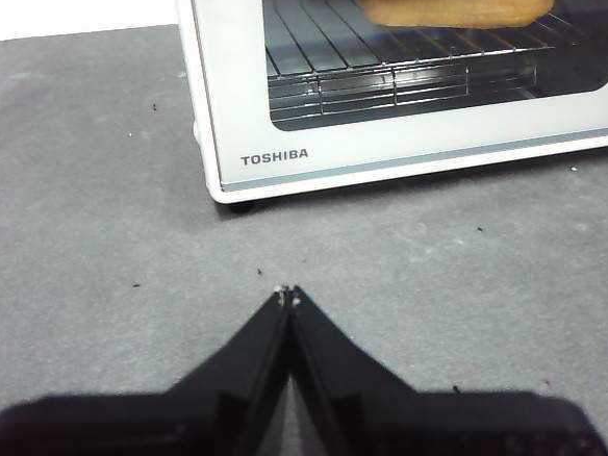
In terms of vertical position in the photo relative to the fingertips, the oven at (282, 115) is further up.
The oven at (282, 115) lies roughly 167 mm from the fingertips.
